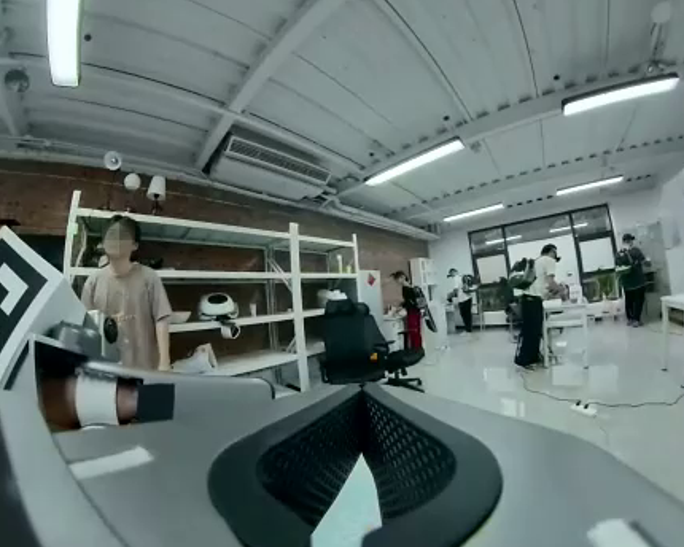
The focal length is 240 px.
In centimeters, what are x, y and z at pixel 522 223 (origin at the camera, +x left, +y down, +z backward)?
(-388.3, -107.6, -429.4)

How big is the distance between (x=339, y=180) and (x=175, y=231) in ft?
7.442

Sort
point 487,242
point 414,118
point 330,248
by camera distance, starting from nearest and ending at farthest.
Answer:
point 414,118 → point 330,248 → point 487,242

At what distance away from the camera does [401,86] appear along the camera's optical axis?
5.474 ft

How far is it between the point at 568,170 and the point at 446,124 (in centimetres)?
245.5

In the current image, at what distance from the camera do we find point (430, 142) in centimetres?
238.0

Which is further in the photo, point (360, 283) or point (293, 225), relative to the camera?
point (360, 283)

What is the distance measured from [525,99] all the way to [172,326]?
11.990 feet

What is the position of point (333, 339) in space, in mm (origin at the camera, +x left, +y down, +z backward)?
(93, 662, -2370)

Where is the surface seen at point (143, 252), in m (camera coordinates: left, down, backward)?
(1.879, -0.188, -1.956)

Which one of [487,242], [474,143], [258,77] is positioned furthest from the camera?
[487,242]

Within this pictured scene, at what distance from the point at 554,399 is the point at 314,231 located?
11.398 feet

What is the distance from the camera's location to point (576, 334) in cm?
294.8

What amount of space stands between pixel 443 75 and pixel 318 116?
1.176 metres

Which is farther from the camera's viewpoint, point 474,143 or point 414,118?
point 474,143

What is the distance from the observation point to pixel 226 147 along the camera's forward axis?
1958mm

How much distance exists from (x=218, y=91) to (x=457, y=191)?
3848mm

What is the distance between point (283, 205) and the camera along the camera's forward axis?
316.9 cm

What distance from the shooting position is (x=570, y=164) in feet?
8.408

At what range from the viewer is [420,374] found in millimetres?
2922

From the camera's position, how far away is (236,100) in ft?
4.960

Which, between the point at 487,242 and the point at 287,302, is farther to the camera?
the point at 487,242

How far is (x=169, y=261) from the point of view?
2.124 metres
